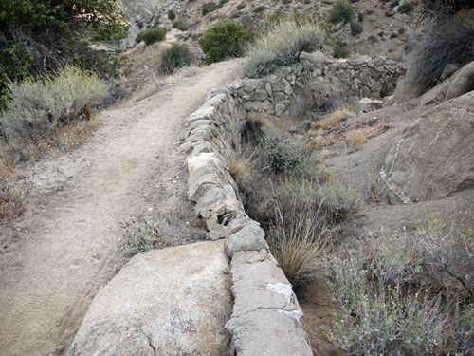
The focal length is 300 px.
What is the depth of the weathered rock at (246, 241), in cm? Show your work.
Edges: (224, 245), (265, 235)
Actual span ≈ 36.6 cm
Span in the image = sqrt((265 - 224)^2 + (245 - 235)^2) = 42 px
Depth = focal length * actual span / span in the image = 300 * 36.6 / 42 = 261.4 cm
